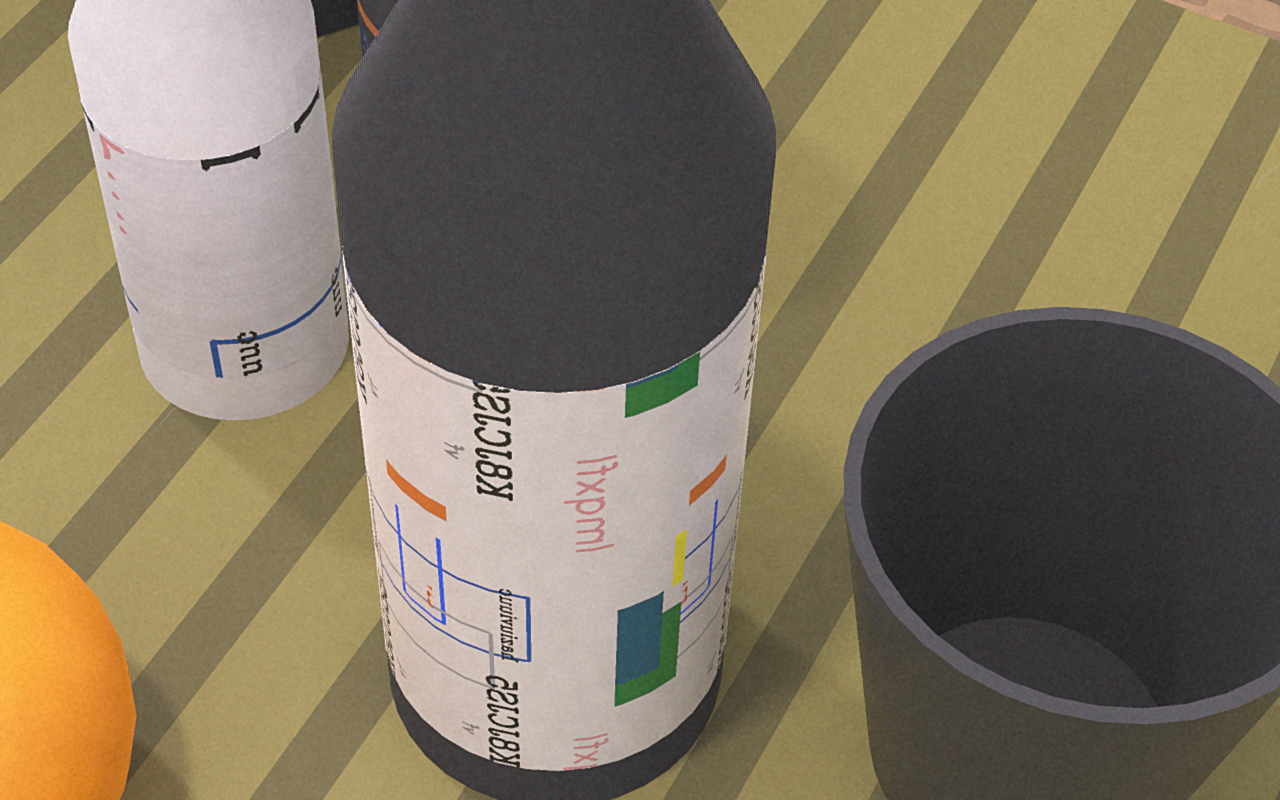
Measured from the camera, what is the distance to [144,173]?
1.473 feet

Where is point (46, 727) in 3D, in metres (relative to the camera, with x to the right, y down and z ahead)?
(-0.102, 0.056, 0.389)

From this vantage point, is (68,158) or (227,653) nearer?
(227,653)

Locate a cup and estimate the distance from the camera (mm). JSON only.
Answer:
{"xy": [1064, 559], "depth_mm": 462}

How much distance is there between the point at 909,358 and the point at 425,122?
0.12 metres

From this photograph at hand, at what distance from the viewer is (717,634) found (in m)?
0.44

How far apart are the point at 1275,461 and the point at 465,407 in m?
0.16

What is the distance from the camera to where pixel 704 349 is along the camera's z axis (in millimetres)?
354

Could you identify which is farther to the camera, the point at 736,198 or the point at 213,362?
the point at 213,362

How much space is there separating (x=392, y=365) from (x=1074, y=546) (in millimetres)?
166

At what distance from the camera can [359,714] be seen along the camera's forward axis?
461 millimetres

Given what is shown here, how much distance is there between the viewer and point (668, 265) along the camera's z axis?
333 millimetres

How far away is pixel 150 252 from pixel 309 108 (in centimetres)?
4.7

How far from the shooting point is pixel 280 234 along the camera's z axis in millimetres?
468

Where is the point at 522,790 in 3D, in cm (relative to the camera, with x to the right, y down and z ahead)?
(-2.3, 7.6, 44.4)

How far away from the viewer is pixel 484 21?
12.42 inches

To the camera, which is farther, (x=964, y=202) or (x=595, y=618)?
(x=964, y=202)

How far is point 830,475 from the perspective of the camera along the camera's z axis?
503mm
